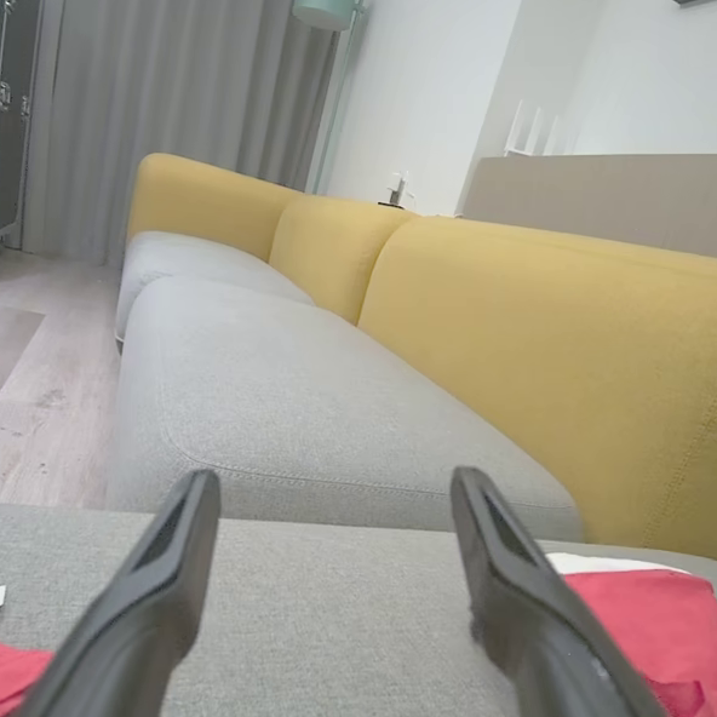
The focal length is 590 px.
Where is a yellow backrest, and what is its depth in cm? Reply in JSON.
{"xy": [666, 367], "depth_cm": 73.9}
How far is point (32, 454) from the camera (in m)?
1.152
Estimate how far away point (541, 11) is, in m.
1.671
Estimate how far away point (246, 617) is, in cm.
30.3
